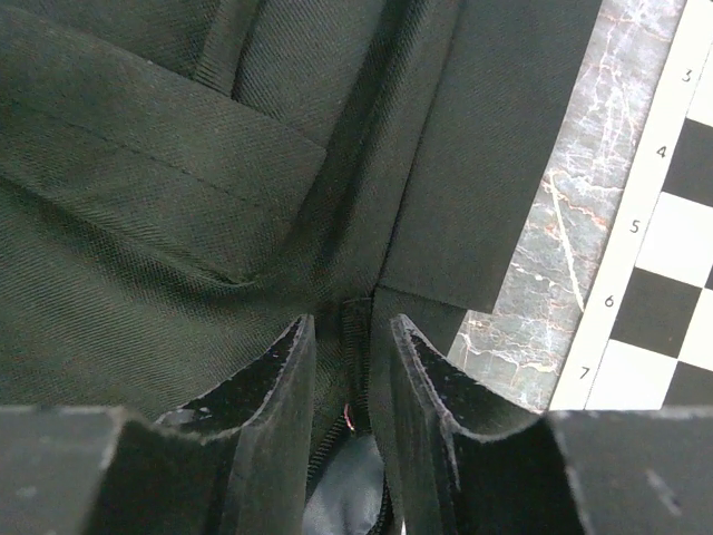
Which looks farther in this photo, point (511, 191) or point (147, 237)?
point (511, 191)

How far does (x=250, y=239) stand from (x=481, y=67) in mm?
103

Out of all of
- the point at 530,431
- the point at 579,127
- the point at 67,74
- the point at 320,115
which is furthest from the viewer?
the point at 579,127

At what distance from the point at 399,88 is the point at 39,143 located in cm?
10.4

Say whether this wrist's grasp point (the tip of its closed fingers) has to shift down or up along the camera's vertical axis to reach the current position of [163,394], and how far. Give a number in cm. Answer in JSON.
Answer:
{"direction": "down", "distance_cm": 2.7}

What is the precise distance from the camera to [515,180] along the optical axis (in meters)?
0.180

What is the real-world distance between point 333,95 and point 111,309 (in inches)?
3.94

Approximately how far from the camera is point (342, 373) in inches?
6.70

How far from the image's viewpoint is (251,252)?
140mm

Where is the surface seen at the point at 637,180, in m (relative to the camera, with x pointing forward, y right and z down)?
(0.226, 0.133, -0.041)

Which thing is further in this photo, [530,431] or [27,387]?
[27,387]

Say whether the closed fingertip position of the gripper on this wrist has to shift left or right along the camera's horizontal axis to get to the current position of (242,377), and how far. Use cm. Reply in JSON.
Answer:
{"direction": "left", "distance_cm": 2.1}

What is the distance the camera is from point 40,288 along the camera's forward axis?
15.6 centimetres

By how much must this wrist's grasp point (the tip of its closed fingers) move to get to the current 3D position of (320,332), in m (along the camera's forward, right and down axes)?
(0.019, -0.011, 0.005)

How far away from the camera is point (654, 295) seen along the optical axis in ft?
0.756

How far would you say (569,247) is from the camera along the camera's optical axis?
228mm

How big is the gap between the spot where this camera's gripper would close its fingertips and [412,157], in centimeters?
6.0

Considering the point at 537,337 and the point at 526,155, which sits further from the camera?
the point at 537,337

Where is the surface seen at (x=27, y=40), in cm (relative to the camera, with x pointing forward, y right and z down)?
(11.8, -8.1, -5.6)

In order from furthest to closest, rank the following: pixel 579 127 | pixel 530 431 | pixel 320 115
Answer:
pixel 579 127, pixel 320 115, pixel 530 431

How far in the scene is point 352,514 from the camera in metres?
0.165

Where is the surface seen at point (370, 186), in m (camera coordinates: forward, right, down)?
(0.157, 0.005, -0.026)

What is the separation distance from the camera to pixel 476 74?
0.557 feet

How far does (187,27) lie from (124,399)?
12.1 centimetres

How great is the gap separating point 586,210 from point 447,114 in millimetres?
101

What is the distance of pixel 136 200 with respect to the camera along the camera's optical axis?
129mm

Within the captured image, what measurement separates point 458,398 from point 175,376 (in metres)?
0.116
